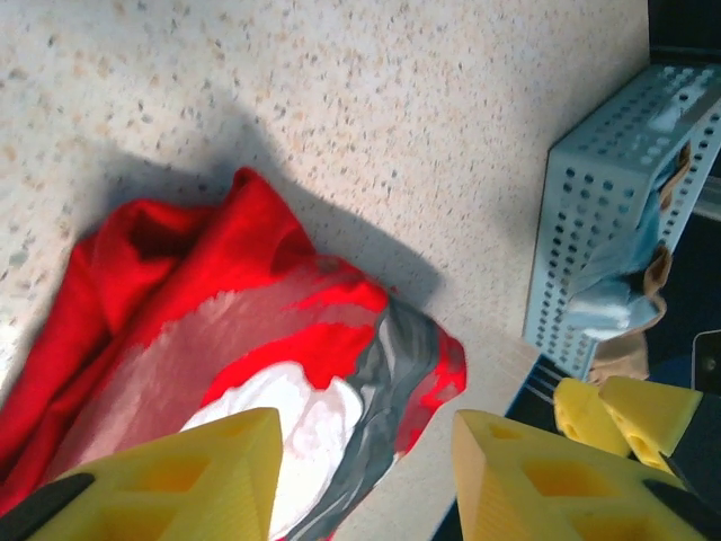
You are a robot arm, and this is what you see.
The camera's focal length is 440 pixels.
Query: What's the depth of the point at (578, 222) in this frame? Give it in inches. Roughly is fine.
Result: 15 inches
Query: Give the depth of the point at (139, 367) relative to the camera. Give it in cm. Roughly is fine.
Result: 15 centimetres
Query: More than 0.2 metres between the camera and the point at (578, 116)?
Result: Yep
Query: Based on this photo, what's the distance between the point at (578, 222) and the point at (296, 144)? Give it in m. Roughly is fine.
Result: 0.29 metres
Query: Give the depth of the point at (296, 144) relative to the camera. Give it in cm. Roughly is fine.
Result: 19 centimetres
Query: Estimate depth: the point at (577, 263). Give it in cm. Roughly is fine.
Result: 40 centimetres
